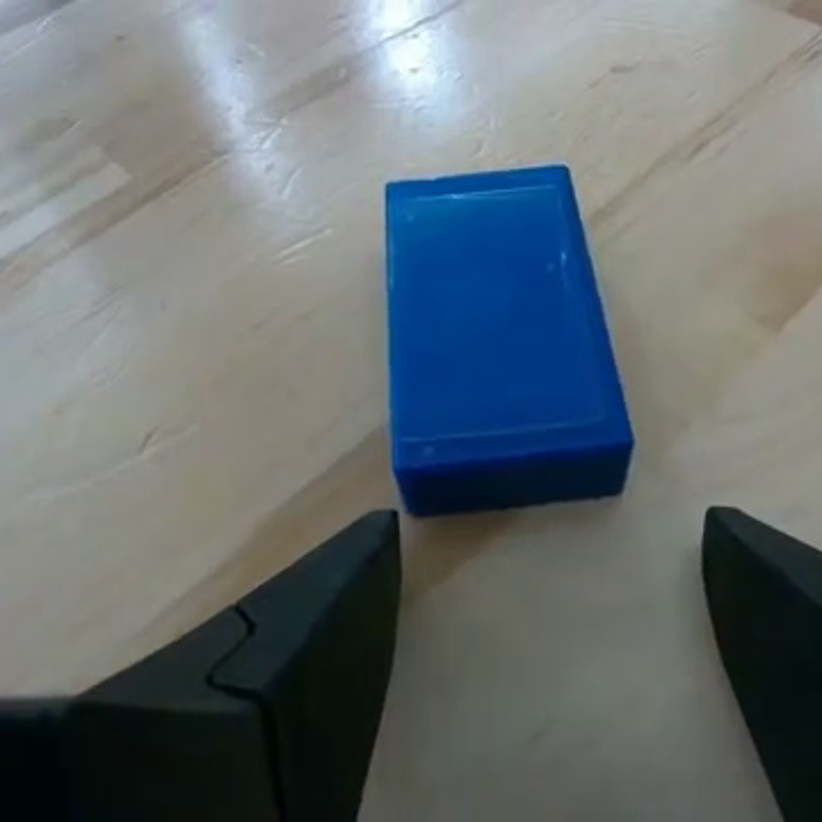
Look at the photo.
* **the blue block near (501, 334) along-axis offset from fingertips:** 1.5 cm
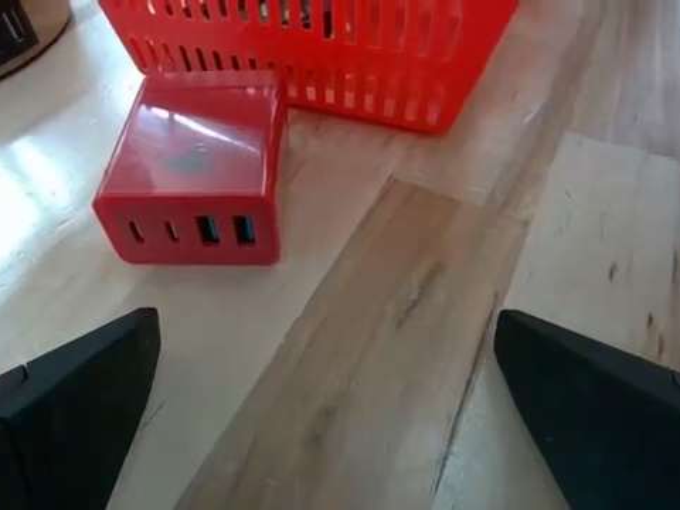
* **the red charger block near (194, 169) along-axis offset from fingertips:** 1.2 cm
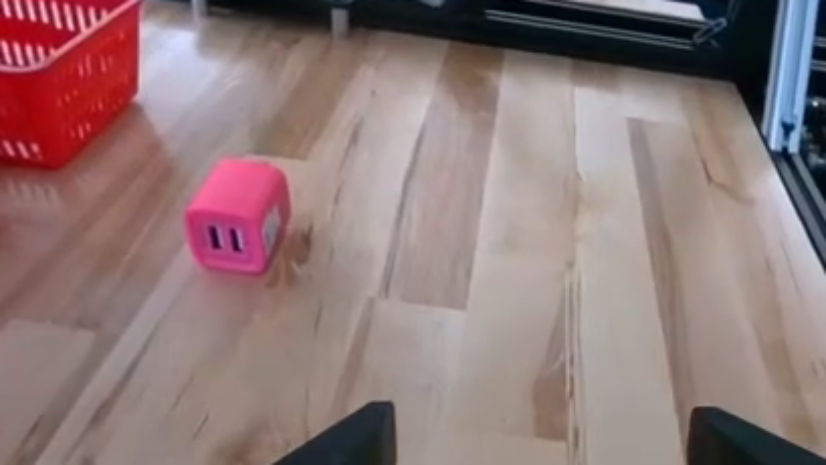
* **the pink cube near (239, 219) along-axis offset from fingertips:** 17.4 cm
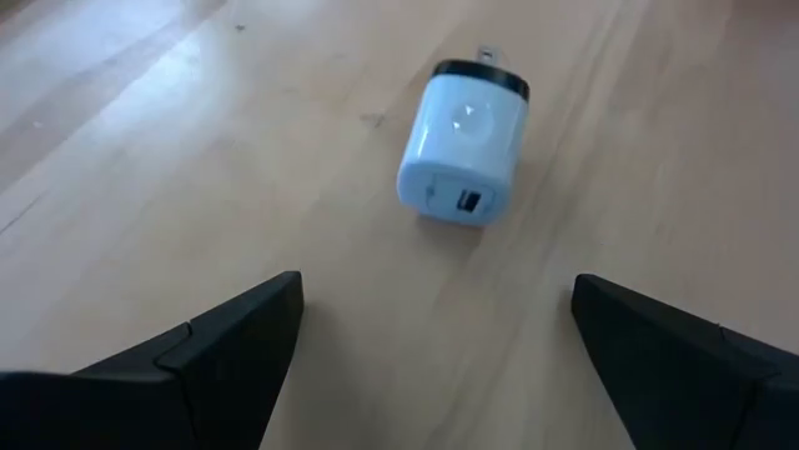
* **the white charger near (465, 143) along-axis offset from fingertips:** 1.0 cm
